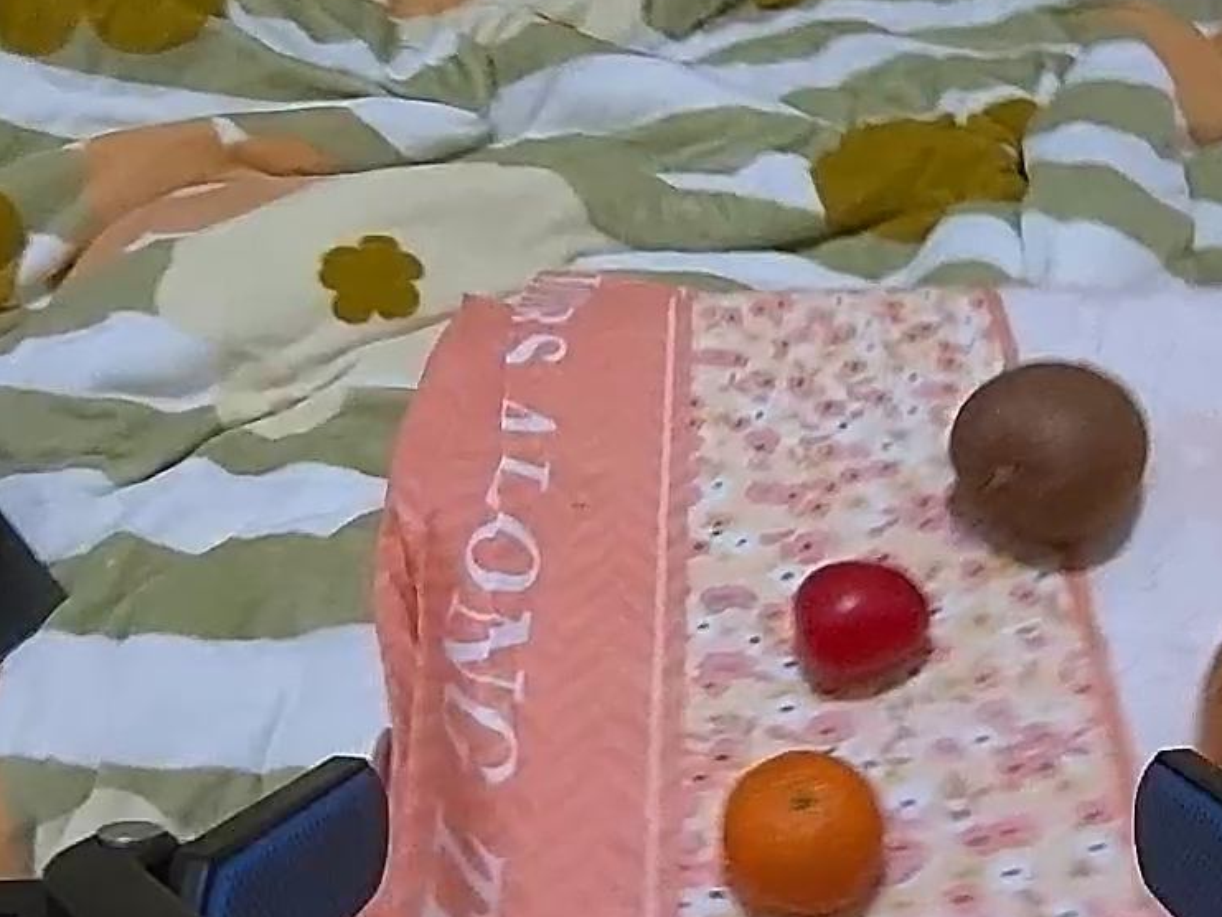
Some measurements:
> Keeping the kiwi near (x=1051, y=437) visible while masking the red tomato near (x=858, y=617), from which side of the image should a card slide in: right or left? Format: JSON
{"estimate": "left"}
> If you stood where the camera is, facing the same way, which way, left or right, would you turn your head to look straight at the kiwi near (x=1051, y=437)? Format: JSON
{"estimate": "right"}
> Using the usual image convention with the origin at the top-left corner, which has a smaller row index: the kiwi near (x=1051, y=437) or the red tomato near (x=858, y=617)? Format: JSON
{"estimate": "the kiwi"}
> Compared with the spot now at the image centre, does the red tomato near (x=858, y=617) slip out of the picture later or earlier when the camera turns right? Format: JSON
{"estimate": "later"}
